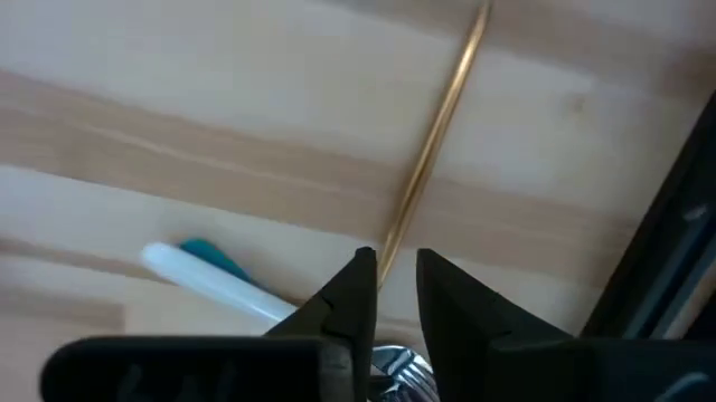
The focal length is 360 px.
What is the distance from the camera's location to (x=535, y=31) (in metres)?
0.137

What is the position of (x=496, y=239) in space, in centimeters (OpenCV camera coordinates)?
(6.1, 1.7, 16.9)

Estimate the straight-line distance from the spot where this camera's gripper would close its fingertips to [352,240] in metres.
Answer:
0.060

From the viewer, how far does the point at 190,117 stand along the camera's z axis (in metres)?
0.145

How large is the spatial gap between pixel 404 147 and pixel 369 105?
0.023 metres

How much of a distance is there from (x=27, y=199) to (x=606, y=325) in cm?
27.3

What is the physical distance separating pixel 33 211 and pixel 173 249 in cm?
6.3

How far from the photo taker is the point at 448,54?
0.457ft

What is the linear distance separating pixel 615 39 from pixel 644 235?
8.7 centimetres

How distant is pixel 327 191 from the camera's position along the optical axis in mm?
158

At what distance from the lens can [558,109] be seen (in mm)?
148

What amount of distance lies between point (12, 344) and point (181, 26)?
183mm

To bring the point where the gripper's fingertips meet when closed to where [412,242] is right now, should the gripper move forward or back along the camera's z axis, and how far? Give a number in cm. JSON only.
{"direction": "forward", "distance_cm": 5.9}

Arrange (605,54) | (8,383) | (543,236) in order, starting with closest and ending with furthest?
1. (605,54)
2. (543,236)
3. (8,383)

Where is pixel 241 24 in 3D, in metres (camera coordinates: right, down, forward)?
(-0.046, -0.066, 0.133)

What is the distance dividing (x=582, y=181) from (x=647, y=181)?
0.097 feet

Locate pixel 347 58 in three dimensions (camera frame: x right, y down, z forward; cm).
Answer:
(-0.7, -5.5, 13.9)

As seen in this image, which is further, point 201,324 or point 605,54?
point 201,324

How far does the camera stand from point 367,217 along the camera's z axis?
0.163 m

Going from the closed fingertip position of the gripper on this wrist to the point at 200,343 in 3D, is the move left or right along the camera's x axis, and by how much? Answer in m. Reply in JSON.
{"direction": "left", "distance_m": 0.027}

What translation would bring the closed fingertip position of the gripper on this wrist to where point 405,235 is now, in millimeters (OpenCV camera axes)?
(8, -4, 58)

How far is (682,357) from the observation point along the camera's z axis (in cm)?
3.5

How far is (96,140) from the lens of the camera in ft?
0.483

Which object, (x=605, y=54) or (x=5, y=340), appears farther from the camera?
(x=5, y=340)

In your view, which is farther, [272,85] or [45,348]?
[45,348]

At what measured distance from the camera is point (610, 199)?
0.163 m

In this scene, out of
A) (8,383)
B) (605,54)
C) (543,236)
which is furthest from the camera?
(8,383)
